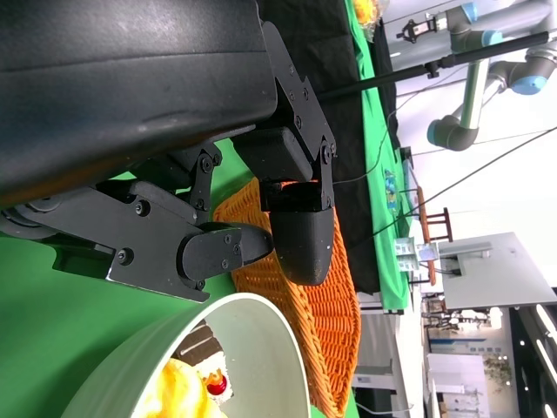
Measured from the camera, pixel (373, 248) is 0.993 m away.
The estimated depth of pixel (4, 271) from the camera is 0.180 m.
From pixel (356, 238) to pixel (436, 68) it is 0.487 m.
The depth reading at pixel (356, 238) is 1.000 m.
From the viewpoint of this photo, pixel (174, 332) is 0.163 m away.
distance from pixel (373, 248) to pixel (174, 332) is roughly 0.889 m
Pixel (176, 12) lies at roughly 0.063 m from the camera.
